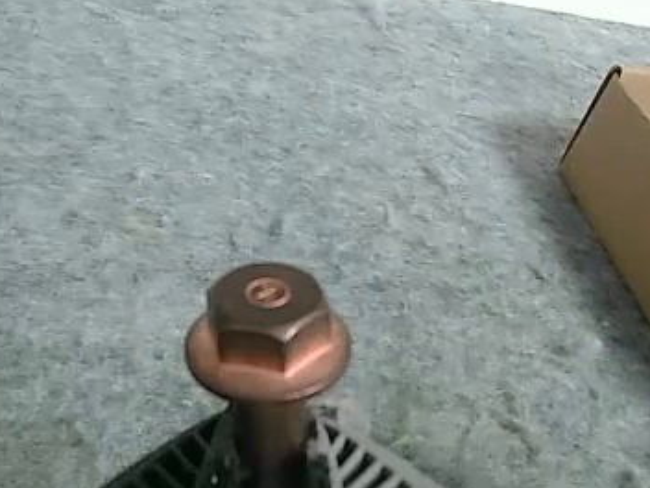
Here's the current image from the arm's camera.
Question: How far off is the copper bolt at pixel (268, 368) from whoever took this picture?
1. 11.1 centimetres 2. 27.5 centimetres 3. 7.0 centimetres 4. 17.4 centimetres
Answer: 1

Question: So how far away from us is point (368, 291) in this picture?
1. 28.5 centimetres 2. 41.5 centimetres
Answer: 1

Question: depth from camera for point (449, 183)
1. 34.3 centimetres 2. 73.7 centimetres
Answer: 1

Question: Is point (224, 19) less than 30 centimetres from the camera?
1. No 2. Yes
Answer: 1

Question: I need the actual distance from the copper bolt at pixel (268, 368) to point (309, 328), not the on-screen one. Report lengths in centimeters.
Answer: 0.8 centimetres

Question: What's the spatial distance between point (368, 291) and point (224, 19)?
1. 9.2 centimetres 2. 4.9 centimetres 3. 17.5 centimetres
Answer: 3

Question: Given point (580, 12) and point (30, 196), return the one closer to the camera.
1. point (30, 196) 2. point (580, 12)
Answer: 1

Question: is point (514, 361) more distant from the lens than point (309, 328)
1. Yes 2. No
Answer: 1

